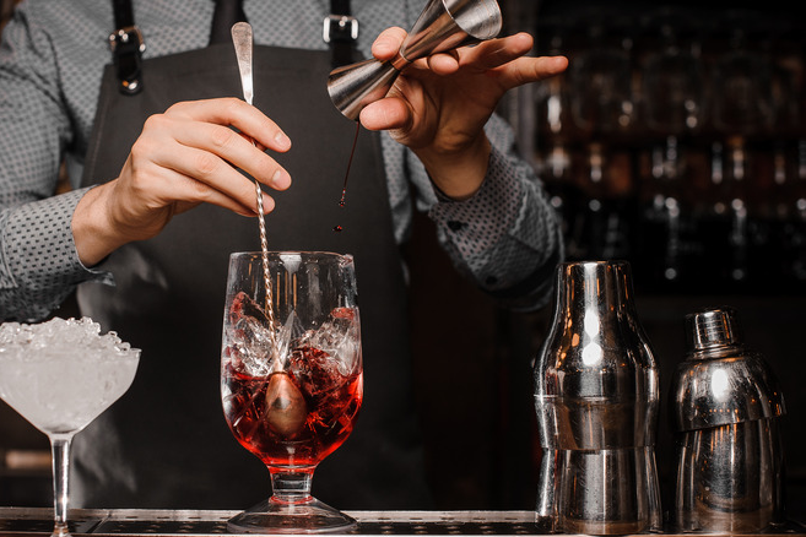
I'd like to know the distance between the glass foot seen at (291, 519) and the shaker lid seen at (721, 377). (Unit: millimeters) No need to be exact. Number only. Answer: 315
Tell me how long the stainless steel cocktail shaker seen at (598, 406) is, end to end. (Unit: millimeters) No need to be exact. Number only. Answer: 189
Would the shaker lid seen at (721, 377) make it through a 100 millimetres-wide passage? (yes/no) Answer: Yes
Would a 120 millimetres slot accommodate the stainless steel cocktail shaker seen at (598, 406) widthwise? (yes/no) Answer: Yes
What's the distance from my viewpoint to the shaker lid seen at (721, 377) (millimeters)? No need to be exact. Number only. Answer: 983
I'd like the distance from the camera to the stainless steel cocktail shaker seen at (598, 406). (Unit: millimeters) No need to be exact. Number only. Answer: 970
